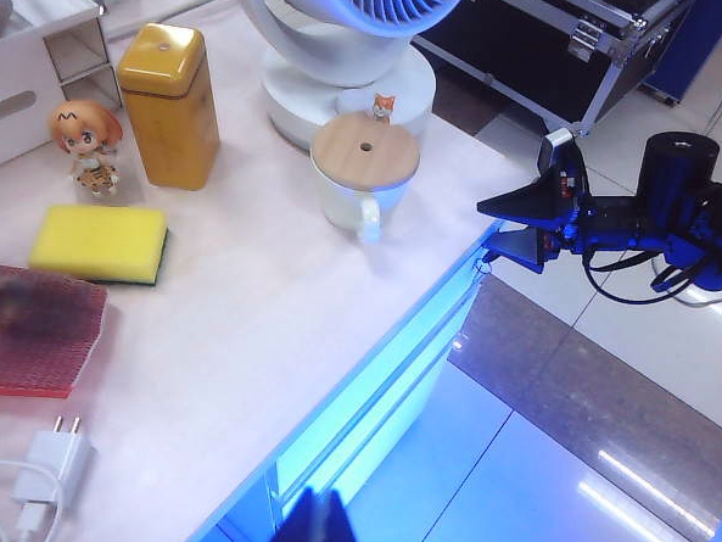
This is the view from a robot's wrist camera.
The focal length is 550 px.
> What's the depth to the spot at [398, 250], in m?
0.564
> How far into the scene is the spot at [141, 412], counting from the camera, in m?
0.441
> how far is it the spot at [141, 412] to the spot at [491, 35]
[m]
1.667
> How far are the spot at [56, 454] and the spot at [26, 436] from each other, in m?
0.048
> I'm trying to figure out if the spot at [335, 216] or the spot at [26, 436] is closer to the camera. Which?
spot at [26, 436]
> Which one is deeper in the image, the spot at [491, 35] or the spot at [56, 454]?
spot at [491, 35]
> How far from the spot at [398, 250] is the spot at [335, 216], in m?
0.073
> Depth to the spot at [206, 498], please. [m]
0.408
